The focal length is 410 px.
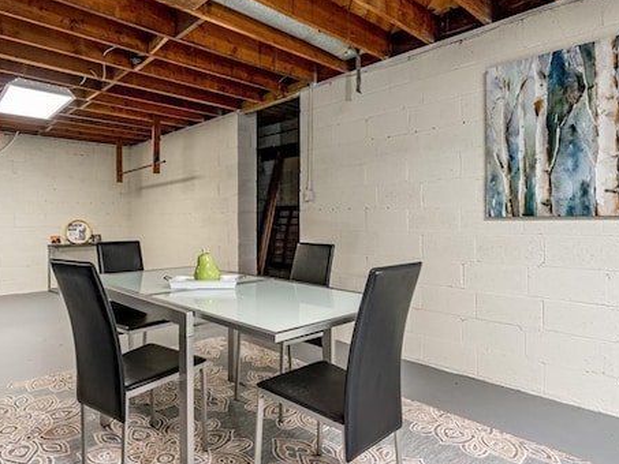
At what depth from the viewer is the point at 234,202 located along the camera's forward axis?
15.8 feet

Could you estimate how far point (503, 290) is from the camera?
2843mm

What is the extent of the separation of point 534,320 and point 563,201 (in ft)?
2.47

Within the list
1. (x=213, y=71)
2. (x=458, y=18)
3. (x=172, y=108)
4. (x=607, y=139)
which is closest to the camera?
(x=607, y=139)

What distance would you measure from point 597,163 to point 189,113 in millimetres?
4147

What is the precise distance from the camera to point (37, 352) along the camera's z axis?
3298 millimetres

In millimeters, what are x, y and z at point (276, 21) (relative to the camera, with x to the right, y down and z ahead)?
(-227, -1401, 2728)

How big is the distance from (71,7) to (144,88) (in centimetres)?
129

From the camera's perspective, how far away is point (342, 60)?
11.6ft

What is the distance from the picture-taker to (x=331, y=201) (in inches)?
149

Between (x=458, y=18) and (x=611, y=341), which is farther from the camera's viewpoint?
(x=458, y=18)

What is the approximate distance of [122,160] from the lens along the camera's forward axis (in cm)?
658

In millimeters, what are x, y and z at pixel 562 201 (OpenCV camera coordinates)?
(1477, -182, 2573)

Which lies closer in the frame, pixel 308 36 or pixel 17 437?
pixel 17 437

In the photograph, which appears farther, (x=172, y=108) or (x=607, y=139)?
(x=172, y=108)

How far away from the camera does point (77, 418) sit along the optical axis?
2.26m

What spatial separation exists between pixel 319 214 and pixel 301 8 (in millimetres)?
1800

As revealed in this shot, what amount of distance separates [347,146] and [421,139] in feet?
2.27

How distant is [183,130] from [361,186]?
10.3ft

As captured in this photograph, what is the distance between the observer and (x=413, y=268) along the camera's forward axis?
1525 millimetres

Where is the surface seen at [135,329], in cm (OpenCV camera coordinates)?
(-109, 61, 251)

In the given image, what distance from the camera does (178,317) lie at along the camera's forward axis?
169cm

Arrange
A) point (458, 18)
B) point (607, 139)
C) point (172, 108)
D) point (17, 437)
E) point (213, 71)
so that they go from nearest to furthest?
point (17, 437)
point (607, 139)
point (458, 18)
point (213, 71)
point (172, 108)
